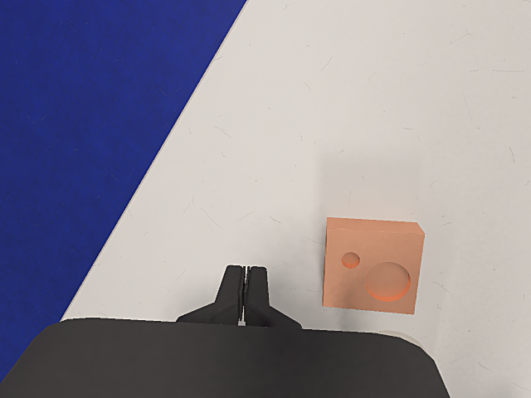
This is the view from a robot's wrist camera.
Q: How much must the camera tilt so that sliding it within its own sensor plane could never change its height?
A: approximately 18°
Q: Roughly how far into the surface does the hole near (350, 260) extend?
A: approximately 0.8cm
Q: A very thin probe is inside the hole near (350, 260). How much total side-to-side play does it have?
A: approximately 1.3cm
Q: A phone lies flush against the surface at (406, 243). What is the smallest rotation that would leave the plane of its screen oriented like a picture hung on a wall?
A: approximately 90°
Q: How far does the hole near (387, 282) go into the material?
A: approximately 0.7cm
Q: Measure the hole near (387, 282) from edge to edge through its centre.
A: approximately 3.2cm
